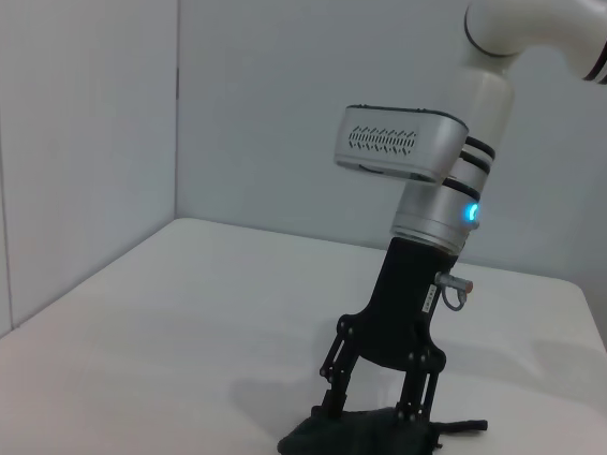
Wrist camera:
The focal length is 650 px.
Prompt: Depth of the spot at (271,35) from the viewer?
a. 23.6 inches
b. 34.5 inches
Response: b

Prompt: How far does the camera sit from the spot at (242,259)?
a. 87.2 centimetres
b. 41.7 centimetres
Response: a

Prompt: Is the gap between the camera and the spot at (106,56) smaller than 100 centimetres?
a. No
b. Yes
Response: b

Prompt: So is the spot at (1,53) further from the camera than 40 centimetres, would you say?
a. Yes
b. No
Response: a

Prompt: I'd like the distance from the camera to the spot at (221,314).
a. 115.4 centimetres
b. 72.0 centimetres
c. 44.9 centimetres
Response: b

